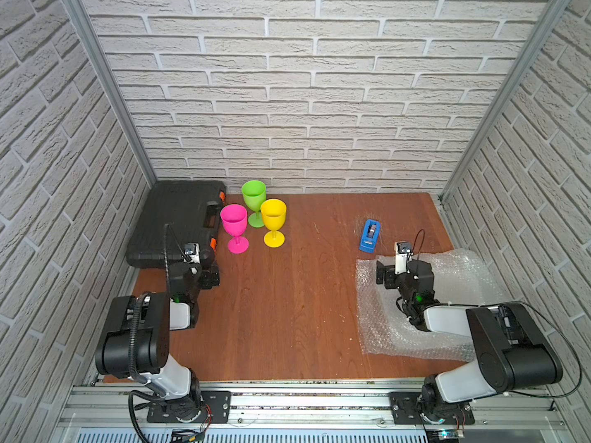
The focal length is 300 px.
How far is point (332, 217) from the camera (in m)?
1.16
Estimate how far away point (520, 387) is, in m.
0.45
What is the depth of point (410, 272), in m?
0.74
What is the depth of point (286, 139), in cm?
107.1
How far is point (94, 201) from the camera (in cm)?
85.3
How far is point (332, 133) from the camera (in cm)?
105.2
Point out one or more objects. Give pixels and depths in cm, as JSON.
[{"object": "yellow plastic wine glass", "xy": [273, 210], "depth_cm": 100.1}, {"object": "pink plastic wine glass", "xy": [235, 219], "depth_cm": 94.1}, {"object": "black plastic tool case", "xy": [166, 199], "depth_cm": 111.5}, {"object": "green plastic wine glass", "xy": [254, 191], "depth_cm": 104.9}]
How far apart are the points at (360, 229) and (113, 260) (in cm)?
84.2
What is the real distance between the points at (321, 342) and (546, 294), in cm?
60.4
